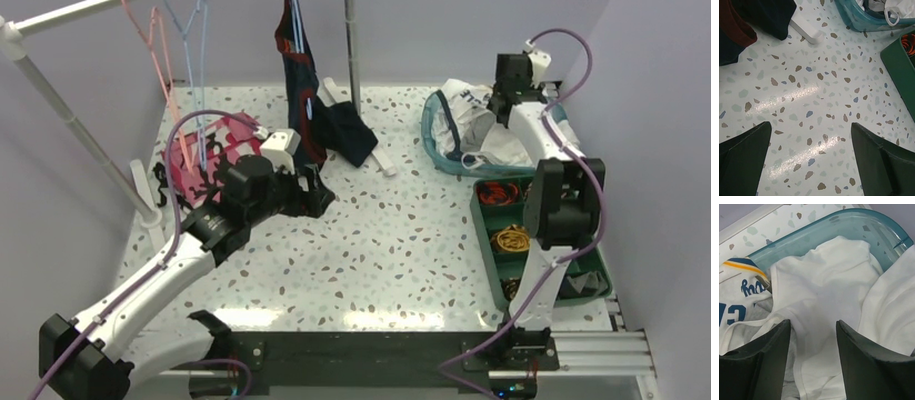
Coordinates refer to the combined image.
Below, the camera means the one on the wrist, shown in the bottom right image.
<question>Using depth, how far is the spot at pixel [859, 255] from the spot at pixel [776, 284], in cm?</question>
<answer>The estimated distance from the spot at pixel [776, 284] to the spot at pixel [859, 255] is 13.0 cm.</answer>
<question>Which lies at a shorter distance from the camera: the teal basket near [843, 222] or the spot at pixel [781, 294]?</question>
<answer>Between the teal basket near [843, 222] and the spot at pixel [781, 294], the one closer to the camera is the spot at pixel [781, 294].</answer>
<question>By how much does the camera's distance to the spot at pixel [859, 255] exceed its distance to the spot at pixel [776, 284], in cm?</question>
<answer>The depth offset of the spot at pixel [859, 255] relative to the spot at pixel [776, 284] is 4.6 cm.</answer>
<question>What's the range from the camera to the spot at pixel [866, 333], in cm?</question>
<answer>The photo places the spot at pixel [866, 333] at a depth of 21.7 cm.</answer>
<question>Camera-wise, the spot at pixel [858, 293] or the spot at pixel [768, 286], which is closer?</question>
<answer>Comparing the spot at pixel [858, 293] with the spot at pixel [768, 286], the nearer to the camera is the spot at pixel [768, 286].</answer>
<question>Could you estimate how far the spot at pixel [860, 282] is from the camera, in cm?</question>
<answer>The distance between the lens and the spot at pixel [860, 282] is 23.6 cm.</answer>
